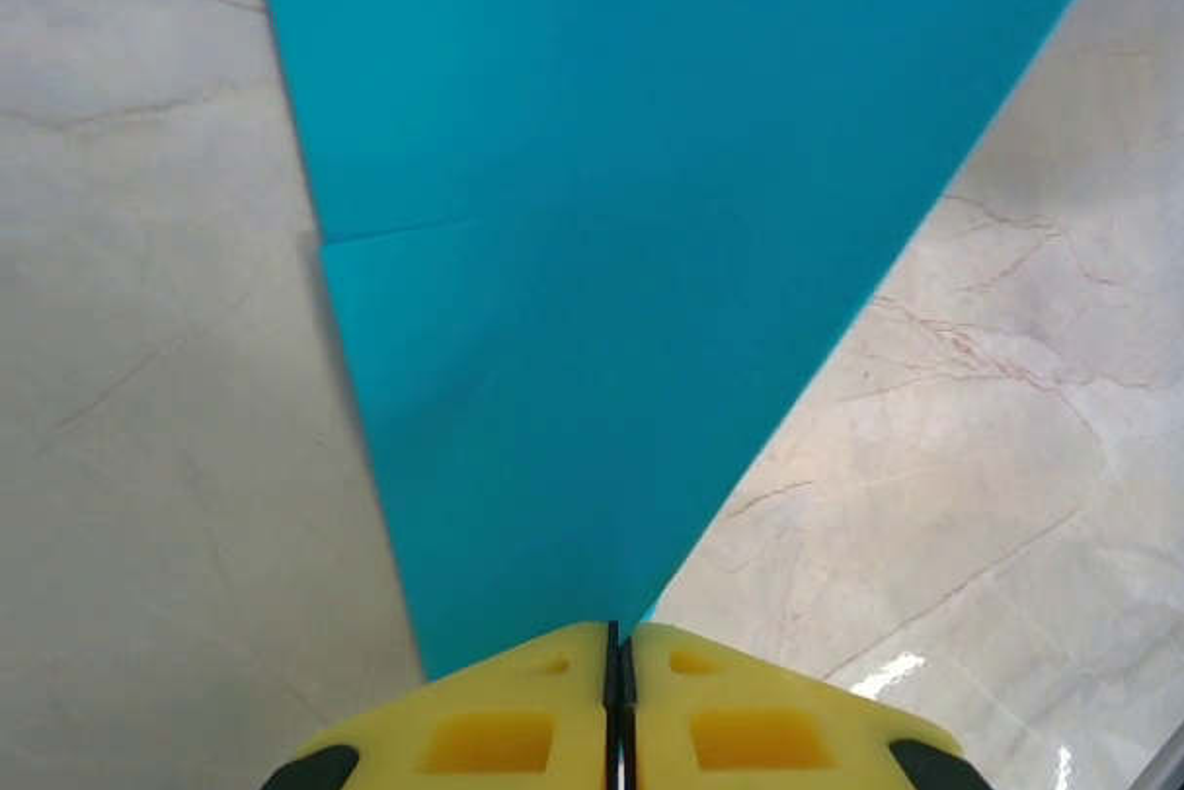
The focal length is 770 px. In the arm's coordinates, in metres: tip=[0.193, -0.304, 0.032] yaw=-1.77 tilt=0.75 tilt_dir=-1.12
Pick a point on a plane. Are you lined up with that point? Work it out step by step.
Plane: pixel (644, 254)
Where the gripper would land if lowered vertically: (552, 626)
Offset right in the picture ≈ 0.014 m
Offset up in the picture ≈ 0.052 m
Picture right, in the arm's axes = (cos(yaw), sin(yaw)) = (cos(-1.77), sin(-1.77)) = (-0.198, -0.980)
Picture up, in the arm's axes = (-sin(yaw), cos(yaw)) = (0.980, -0.198)
Move = offset right * picture right + offset up * picture up = 0.014 * (-0.198, -0.980) + 0.052 * (0.980, -0.198) = (0.048, -0.024) m
Goal = tip + move = (0.193, -0.304) + (0.048, -0.024) = (0.241, -0.328) m
Distance to move = sqrt(0.048^2 + (-0.024)^2) = 0.054 m
Lined up (within 0.02 m)? 0.054 >= 0.02, so no
